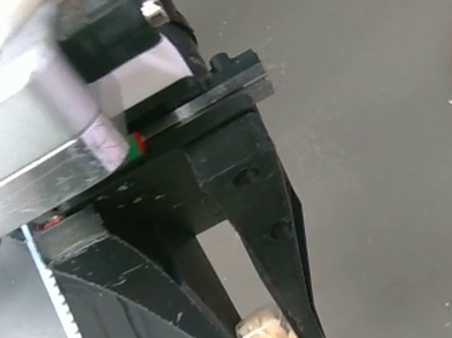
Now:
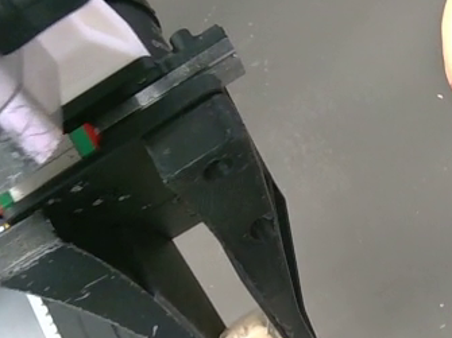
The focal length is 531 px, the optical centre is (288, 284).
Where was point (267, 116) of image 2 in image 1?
[283, 117]
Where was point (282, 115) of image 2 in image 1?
[297, 116]
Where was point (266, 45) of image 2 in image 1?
[283, 48]
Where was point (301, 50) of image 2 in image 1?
[317, 54]
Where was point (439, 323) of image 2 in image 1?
[444, 321]
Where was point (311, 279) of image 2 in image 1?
[321, 275]
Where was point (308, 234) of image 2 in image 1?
[319, 232]
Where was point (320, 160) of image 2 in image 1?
[333, 161]
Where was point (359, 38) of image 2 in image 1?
[374, 44]
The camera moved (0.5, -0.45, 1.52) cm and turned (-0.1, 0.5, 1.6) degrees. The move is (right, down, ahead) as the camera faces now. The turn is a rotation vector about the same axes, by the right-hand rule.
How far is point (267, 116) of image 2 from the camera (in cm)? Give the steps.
In image 1: (283, 117)
Lens distortion: small
With the camera's turn undone = (283, 117) rotated by (0.1, -0.5, -1.6) degrees = (274, 116)
Shift in x = 274 - 267 = 7 px, too small to triangulate
Depth by eye ≈ 46.8 cm
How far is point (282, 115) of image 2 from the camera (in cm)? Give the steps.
In image 1: (297, 116)
Lens distortion: small
With the camera's turn undone = (297, 116) rotated by (0.1, -0.5, -1.6) degrees = (288, 115)
Shift in x = 288 - 282 = 6 px, too small to triangulate
Depth by eye ≈ 46.4 cm
